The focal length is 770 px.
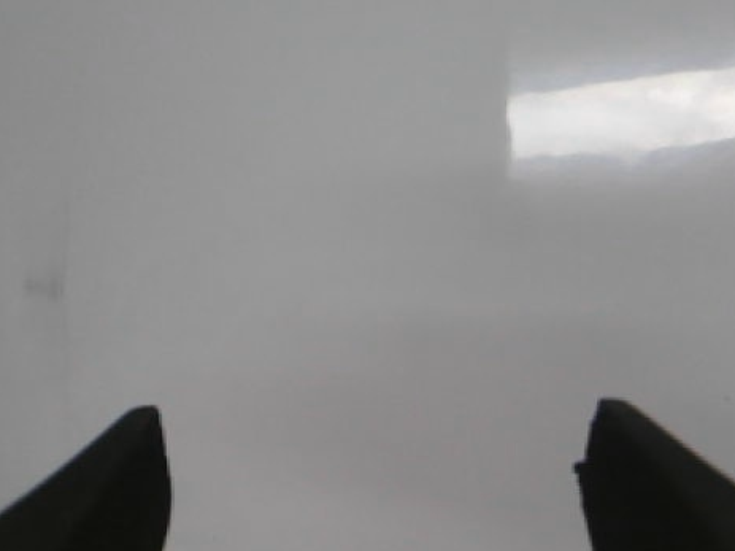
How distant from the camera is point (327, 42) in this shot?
286 mm

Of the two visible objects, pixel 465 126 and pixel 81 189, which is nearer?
pixel 465 126

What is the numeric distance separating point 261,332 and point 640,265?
130 mm

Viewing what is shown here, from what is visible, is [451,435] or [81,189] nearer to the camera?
[451,435]

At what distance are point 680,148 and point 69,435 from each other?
0.774 ft

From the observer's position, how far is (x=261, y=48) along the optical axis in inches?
11.62

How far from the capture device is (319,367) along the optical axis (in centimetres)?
26.8

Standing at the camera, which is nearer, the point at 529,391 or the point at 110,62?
the point at 529,391

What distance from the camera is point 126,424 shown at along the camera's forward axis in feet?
0.349

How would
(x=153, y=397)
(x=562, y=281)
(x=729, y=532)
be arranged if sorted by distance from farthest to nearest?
(x=153, y=397)
(x=562, y=281)
(x=729, y=532)

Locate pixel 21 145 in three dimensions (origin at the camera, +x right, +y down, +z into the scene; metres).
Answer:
(-0.143, -0.054, 0.325)

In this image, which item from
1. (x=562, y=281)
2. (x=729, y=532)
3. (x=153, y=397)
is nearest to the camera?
(x=729, y=532)

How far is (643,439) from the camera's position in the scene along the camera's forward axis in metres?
0.101

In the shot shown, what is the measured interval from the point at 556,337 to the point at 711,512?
0.160m

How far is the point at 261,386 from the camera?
27.4 centimetres

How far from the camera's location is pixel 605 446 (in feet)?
0.357

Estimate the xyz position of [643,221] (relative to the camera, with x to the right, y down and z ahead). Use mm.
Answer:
(85, -17, 239)

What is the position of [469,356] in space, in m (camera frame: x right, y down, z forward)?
(0.033, 0.026, 0.252)

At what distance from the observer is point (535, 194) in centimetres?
25.2

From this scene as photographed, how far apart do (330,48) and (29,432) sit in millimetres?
183

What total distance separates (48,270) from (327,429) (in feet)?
0.433

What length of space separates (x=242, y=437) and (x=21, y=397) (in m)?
0.093

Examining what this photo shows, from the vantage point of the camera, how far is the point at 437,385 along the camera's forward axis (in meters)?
0.254
